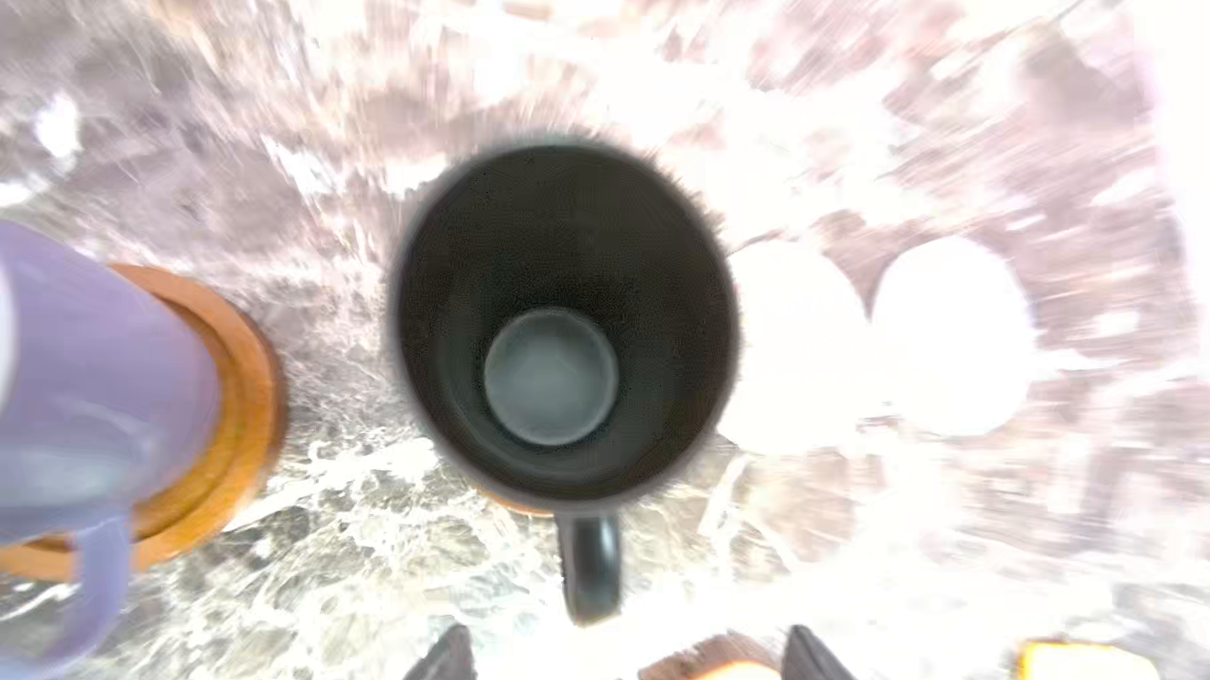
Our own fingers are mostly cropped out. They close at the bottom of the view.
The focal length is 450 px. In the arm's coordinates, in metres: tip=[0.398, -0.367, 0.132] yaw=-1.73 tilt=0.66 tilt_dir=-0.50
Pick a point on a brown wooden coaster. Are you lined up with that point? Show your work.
Brown wooden coaster: pixel (194, 507)
Where the gripper would land if lowered vertically: (591, 609)
Error right in the image ≈ -0.137 m
Error up in the image ≈ 0.023 m
Image right, in the arm's axes = (cos(yaw), sin(yaw)) = (cos(-1.73), sin(-1.73)) = (-0.159, -0.987)
Image up, in the arm's axes = (-sin(yaw), cos(yaw)) = (0.987, -0.159)
Move = error right · image right + error up · image up = -0.137 · (-0.159, -0.987) + 0.023 · (0.987, -0.159) = (0.044, 0.132) m
New position = tip + move = (0.398, -0.367) + (0.044, 0.132) = (0.442, -0.235) m
Distance to move = √(0.044² + 0.132²) = 0.139 m
Lined up (within 0.02 m)? 0.139 ≥ 0.02, so no
